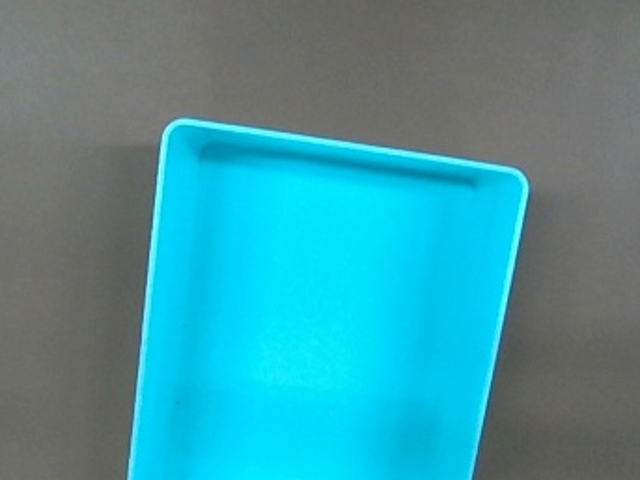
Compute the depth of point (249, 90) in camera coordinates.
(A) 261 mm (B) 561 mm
B
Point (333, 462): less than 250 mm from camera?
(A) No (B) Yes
A
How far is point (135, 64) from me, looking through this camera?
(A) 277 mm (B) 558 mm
B
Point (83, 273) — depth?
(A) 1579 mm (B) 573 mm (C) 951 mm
B
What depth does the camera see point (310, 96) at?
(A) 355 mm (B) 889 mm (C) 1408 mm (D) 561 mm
D
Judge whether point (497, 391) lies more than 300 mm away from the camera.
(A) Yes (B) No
A
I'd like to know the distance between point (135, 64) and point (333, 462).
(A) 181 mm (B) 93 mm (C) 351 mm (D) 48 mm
C
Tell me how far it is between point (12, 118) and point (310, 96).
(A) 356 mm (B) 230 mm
B
